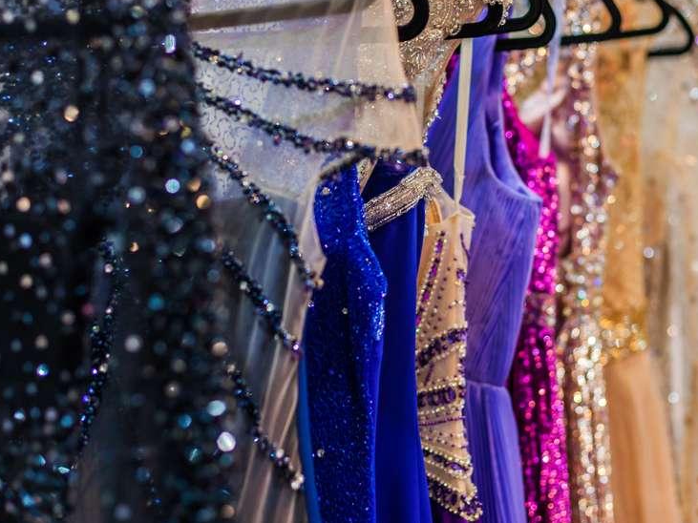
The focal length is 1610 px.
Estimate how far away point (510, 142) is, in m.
1.590
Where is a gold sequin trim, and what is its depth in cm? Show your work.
Position in the image: (402, 198)
Edge pixels: (365, 222), (438, 173)
Size in the image = √((438 − 365)² + (222 − 173)²) = 88 px
True size ≈ 7.6 cm
Depth = focal length × true size / size in the image = 1610 × 7.6 / 88 = 139.0 cm
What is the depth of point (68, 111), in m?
1.109
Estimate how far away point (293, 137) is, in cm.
121.8
